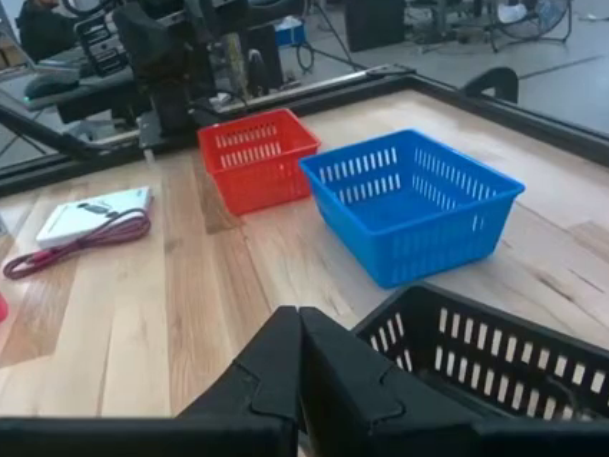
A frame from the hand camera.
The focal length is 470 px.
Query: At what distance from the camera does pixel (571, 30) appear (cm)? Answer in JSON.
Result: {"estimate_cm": 400.0}
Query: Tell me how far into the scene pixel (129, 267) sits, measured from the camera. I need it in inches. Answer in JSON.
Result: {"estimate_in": 16.6}
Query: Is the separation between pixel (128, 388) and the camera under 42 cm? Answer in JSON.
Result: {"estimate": true}
